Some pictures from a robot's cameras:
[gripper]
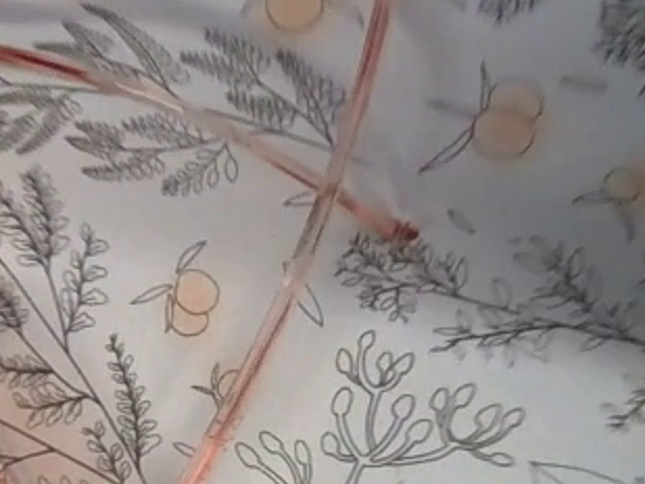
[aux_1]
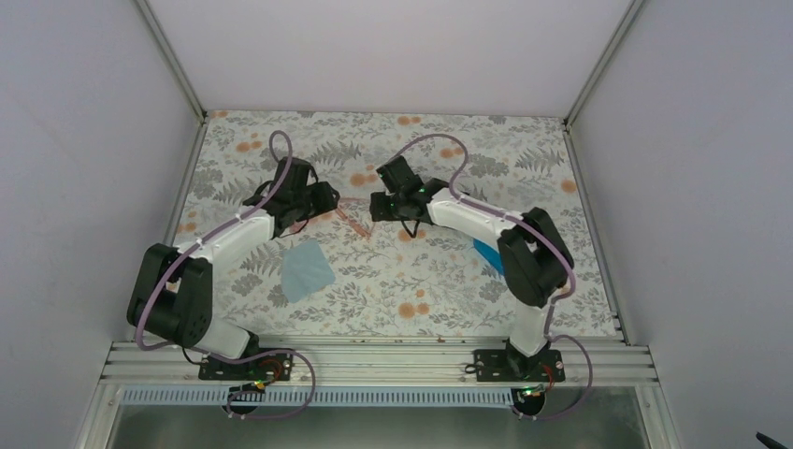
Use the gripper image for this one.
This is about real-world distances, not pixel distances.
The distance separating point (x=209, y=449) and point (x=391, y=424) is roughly 36 mm.
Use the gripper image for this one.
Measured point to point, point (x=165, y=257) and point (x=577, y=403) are 82 mm apart.
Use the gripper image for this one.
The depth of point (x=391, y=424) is 173 mm.
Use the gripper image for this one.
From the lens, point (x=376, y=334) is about 175 mm away.
